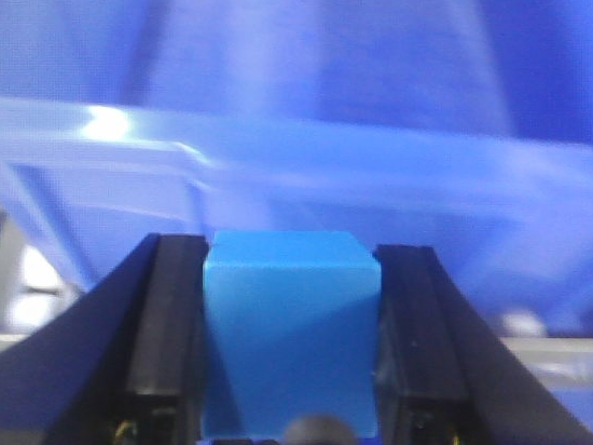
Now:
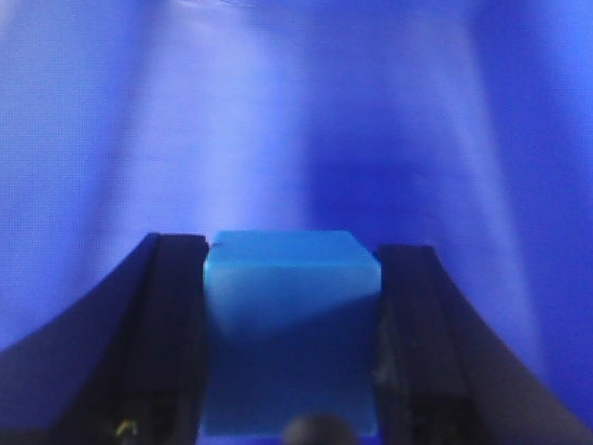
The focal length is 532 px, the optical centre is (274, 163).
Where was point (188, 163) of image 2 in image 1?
[228, 16]
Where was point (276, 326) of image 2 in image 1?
moved
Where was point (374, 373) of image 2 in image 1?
on the gripper
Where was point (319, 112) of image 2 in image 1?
out of view
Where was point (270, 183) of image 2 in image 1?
[296, 32]
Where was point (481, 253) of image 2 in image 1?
[474, 87]
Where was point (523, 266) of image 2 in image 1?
[508, 93]
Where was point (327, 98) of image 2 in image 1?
out of view
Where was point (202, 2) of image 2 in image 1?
out of view
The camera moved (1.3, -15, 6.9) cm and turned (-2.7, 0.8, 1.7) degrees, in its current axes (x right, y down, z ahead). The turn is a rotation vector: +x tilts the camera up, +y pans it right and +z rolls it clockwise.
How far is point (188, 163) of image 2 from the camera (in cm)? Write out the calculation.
Same point in image 1: (228, 16)
Lens distortion: small
With the camera's turn undone = (228, 16) rotated by (2.7, -0.8, -1.7) degrees = (215, -10)
Disparity in y = -10 − 163 = -173 px
Pixels from centre = -10 − 163 = -173 px
Depth = (focal length × move down − pixels from centre × move ahead) ÷ disparity = (532 × (-15) − (-173) × 6.9) ÷ (-173) = (-7980 − (-1193.7)) ÷ (-173) = -6786.3 ÷ (-173) = 39.2 cm
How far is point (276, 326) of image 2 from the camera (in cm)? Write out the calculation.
Same point in image 1: it moved, so can't triangulate
Depth by eye ≈ 10.1 cm
